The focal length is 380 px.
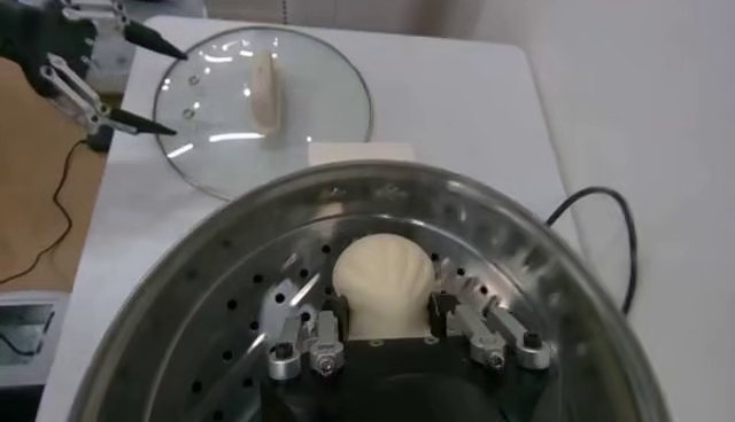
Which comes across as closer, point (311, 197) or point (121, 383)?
point (121, 383)

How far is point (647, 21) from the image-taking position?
401 millimetres

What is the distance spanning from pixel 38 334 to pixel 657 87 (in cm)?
118.3

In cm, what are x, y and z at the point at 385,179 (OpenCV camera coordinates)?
(1.0, -2.6, 25.1)

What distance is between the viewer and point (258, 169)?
45.9cm

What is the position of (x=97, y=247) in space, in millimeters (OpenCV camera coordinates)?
(-298, 32, 408)

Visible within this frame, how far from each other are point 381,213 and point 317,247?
5.2cm

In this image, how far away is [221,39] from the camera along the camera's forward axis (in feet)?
1.71

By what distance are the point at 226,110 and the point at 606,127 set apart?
18.69 inches

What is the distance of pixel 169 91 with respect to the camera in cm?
48.5

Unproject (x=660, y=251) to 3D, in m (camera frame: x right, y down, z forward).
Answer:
(0.298, 0.034, 0.383)

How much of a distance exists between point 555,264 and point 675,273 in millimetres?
226

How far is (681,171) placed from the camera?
36.1 centimetres

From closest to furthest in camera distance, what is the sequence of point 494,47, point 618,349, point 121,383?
point 121,383 → point 618,349 → point 494,47

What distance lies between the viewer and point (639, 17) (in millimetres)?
412

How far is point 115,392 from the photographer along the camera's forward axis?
186 mm

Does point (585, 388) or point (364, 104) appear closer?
point (585, 388)

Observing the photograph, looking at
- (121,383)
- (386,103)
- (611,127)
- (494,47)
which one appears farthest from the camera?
(494,47)

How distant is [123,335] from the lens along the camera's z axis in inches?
7.48

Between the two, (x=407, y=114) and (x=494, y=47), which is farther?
(x=494, y=47)

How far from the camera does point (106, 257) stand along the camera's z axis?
15.96 inches

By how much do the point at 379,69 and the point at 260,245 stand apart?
0.40 m

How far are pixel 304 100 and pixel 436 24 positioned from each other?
67.9 cm
